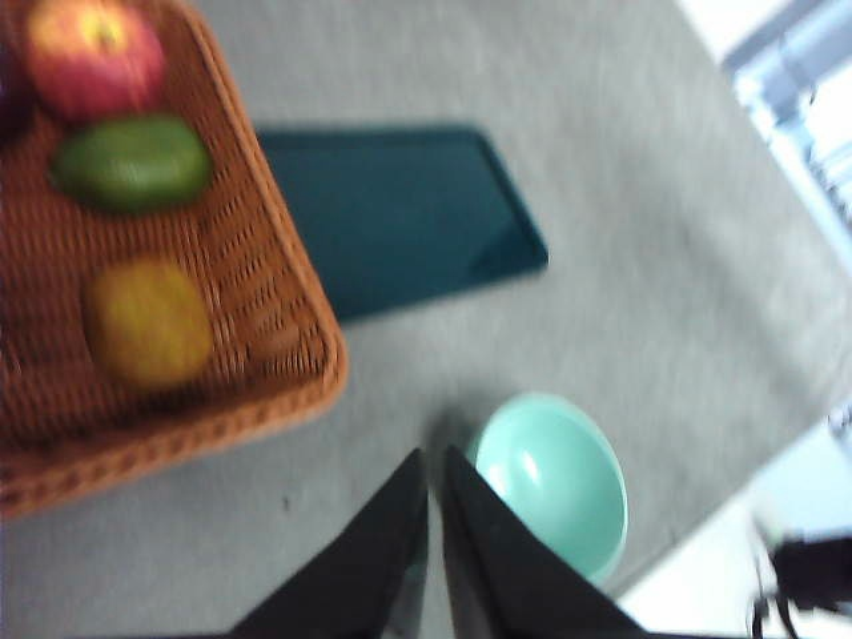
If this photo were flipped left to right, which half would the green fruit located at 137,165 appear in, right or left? right
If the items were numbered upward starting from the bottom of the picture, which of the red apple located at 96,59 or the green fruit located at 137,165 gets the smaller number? the green fruit
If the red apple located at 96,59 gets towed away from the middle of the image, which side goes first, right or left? left
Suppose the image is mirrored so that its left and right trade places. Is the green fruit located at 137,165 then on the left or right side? right
